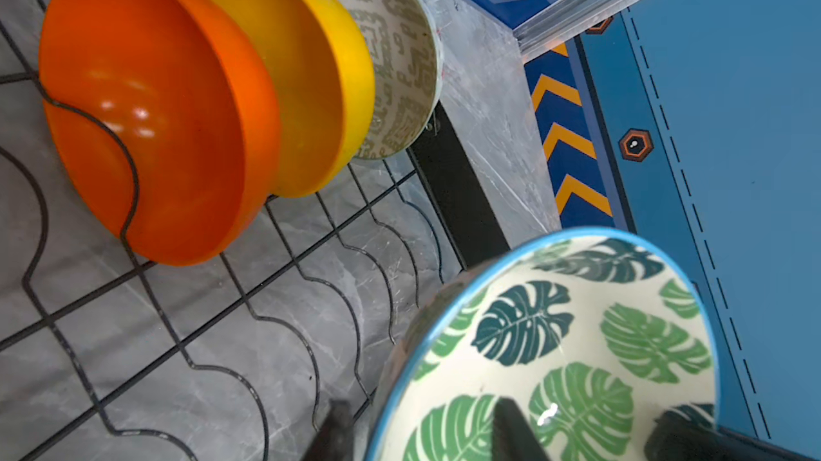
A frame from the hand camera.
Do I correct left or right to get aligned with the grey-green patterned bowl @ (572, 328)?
Right

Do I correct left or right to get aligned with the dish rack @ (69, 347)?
Left

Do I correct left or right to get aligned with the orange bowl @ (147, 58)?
Left

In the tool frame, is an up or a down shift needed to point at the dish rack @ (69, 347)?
Down

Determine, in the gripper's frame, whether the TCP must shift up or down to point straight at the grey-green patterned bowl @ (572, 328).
Down

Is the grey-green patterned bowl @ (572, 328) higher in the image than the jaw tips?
Yes

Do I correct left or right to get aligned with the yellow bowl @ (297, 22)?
Left

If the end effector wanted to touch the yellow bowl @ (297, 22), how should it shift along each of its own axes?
Left: 5.9 cm, up: 5.9 cm, forward: 14.4 cm

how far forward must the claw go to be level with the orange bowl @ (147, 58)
12.1 cm

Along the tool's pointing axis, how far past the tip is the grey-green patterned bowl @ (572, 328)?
5.5 cm

